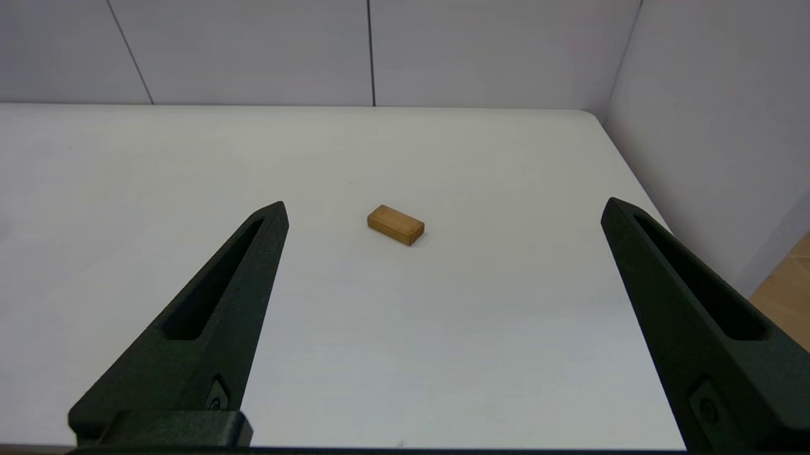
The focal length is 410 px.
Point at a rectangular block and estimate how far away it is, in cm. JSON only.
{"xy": [395, 224], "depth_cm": 44.2}
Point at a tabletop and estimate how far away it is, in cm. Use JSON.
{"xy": [127, 190], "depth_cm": 53.1}
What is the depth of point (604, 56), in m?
0.630
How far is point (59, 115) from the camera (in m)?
0.708
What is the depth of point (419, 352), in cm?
33.8
